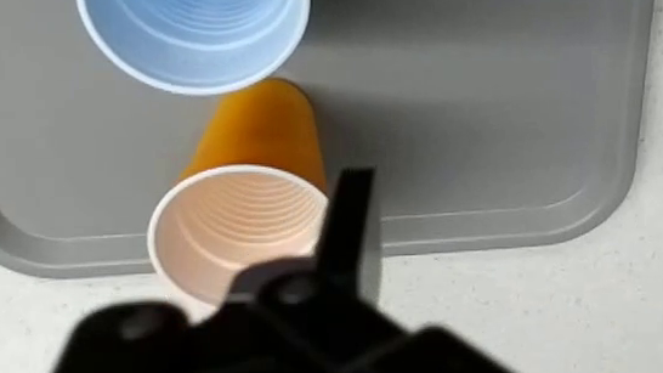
### How far apart are the spot at pixel 284,286 and the spot at pixel 605,105 in real space, point to point (mm)? Just the number.
451

### how far away is the spot at pixel 632,88 from the camera in this shot
I need it in mm. Just the number.
509

### Can you tell how far the spot at pixel 284,286 is from the camera (mm)? Just the number.
117

### Is it the case that the spot at pixel 15,306 lies farther from the camera than the spot at pixel 605,105? Reply YES or NO.
YES.

### If I'm looking through this camera, how far away is the spot at pixel 451,188 (mm)? Just the number.
567

### Camera-to-spot at pixel 570,112 range (mm)? Just the number.
531

### please estimate depth for the spot at pixel 463,301
I need it in mm. Just the number.
623

